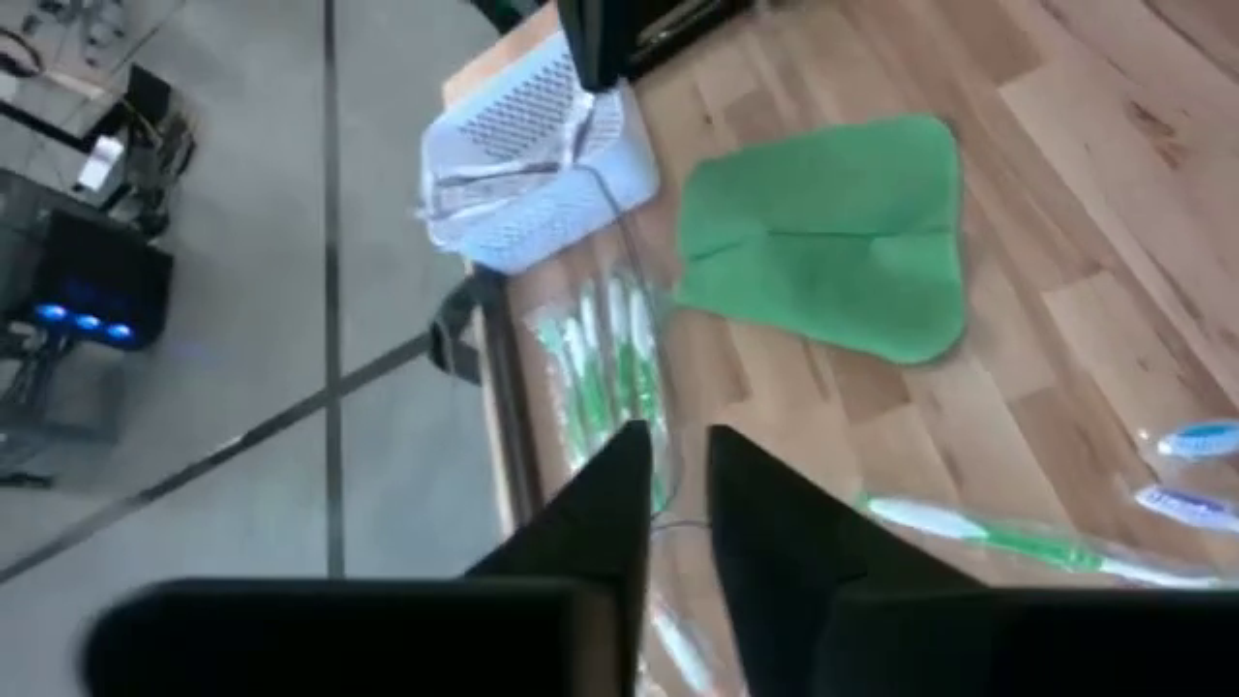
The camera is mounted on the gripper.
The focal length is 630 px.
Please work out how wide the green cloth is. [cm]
roughly 18.7 centimetres

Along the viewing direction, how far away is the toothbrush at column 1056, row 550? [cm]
31.7 centimetres from the camera.

